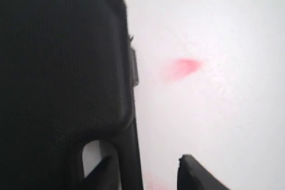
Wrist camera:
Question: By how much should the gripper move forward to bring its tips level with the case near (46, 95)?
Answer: 2.7cm

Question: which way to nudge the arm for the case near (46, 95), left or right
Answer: left

